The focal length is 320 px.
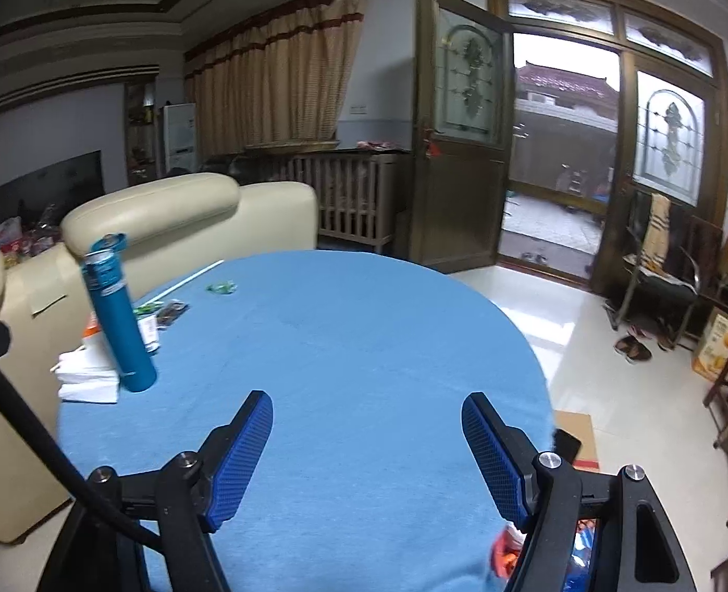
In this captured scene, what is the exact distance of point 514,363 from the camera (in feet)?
1.57

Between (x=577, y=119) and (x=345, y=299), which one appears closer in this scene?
(x=345, y=299)

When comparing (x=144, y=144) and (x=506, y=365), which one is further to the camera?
(x=144, y=144)

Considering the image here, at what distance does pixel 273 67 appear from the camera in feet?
8.75

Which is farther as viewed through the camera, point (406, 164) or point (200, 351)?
point (406, 164)

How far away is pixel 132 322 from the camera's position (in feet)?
1.16

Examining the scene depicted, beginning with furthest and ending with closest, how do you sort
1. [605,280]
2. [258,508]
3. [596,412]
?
[605,280], [596,412], [258,508]

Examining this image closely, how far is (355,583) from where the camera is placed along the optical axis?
0.636 ft

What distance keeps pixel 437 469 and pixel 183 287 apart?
2.236 feet

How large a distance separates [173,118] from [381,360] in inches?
176.80

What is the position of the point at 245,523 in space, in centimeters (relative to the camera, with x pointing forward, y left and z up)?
(24.0, 11.7, -22.2)

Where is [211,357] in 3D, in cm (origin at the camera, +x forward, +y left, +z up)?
(47.1, 24.8, -9.8)

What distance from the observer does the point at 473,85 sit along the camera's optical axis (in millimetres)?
1717

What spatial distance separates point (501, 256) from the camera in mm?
2638

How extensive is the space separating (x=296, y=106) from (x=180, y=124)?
1.90 m

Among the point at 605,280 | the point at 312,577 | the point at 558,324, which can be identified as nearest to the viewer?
the point at 312,577

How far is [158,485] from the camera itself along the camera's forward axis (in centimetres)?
5.7

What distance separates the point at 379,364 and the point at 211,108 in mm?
4289

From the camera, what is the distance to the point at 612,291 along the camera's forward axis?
202.2 centimetres

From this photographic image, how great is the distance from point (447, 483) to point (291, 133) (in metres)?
3.38

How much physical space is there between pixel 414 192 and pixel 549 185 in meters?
1.31

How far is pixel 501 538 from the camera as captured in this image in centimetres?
22.2

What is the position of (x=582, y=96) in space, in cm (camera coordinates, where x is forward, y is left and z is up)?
(176.5, -177.4, 164.5)
